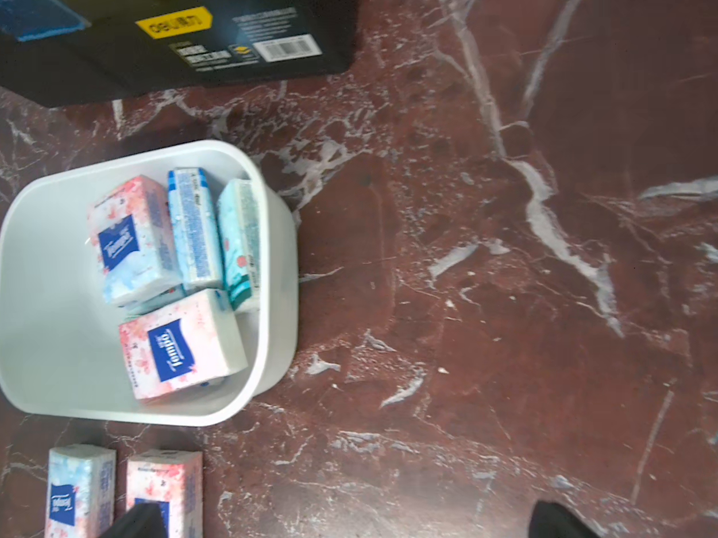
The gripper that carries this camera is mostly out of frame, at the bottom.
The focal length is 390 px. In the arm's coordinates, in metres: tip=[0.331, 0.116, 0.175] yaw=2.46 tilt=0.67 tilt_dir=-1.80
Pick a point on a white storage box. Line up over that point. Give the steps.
White storage box: at (61, 370)
Where the gripper would land: (431, 419)
Error right in the image: about -0.304 m
Error up in the image: about 0.026 m
Image right, in the arm's axes = (cos(yaw), sin(yaw)) = (cos(2.46), sin(2.46)) = (-0.777, 0.630)
Image up, in the arm's axes = (-sin(yaw), cos(yaw)) = (-0.630, -0.777)
Move = error right * image right + error up * image up = -0.304 * (-0.777, 0.630) + 0.026 * (-0.630, -0.777) = (0.220, -0.212) m
Goal = tip + move = (0.331, 0.116) + (0.220, -0.212) = (0.551, -0.096) m
Distance to move = sqrt(0.220^2 + (-0.212)^2) = 0.306 m
Lined up already (within 0.02 m)? 0.306 >= 0.02, so no
